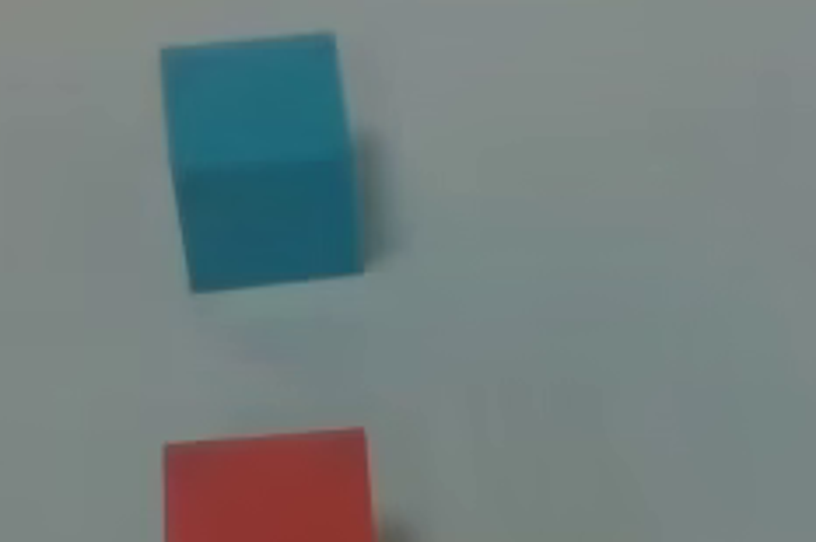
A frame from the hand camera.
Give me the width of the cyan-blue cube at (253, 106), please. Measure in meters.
0.040
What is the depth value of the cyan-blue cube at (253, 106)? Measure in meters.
0.468
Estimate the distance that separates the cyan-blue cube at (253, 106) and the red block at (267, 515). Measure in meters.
0.118
